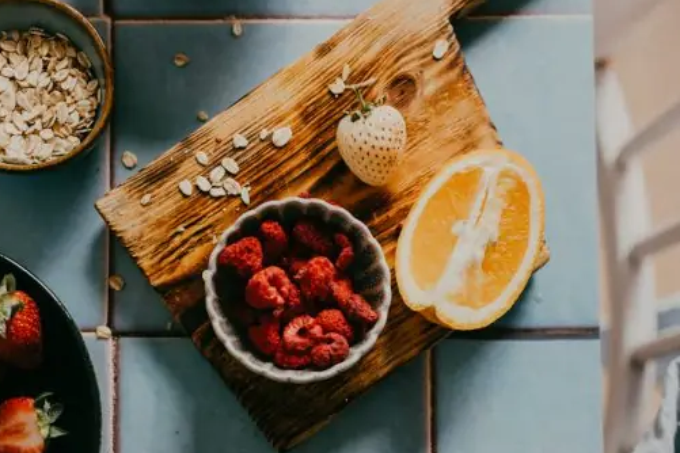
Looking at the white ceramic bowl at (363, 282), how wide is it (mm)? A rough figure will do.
78
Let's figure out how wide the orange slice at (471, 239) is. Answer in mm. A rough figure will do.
78
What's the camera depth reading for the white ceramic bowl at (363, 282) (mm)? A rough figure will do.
773
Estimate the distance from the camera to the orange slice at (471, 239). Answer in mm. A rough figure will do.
766
